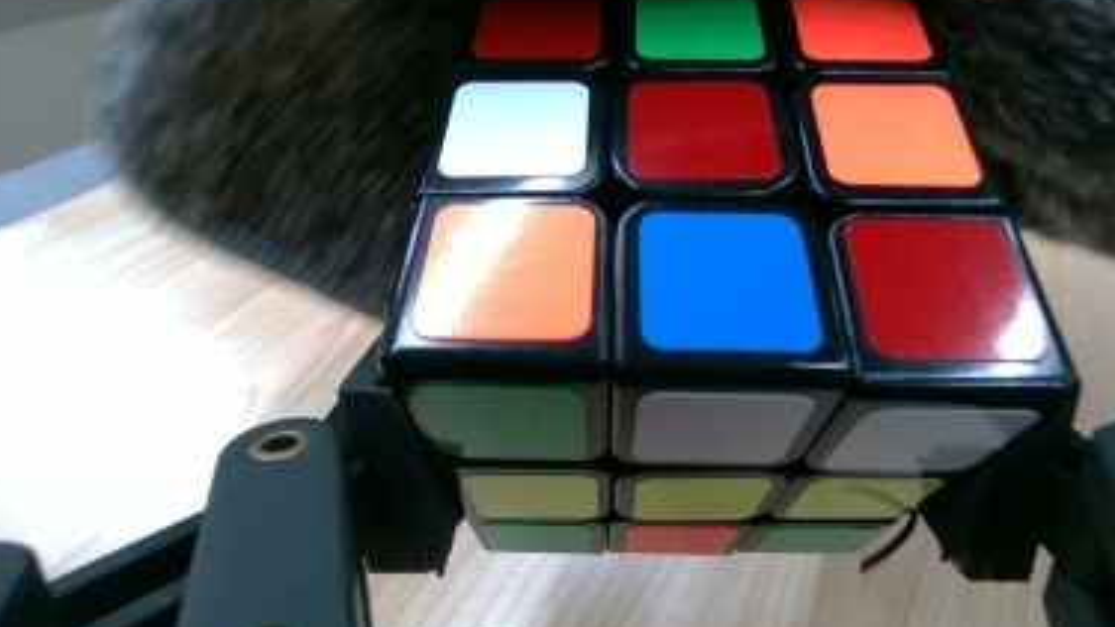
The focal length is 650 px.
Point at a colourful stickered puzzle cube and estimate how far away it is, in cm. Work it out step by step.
Pixel: (724, 334)
Endpoints: (402, 270), (1030, 270)
Span in pixels = 1030 − 402 = 628 px
Actual span ≈ 6.6 cm
Depth = focal length × actual span / span in pixels = 650 × 6.6 / 628 = 6.8 cm
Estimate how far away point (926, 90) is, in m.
0.080
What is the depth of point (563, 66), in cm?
8.2
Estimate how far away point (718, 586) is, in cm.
17.5
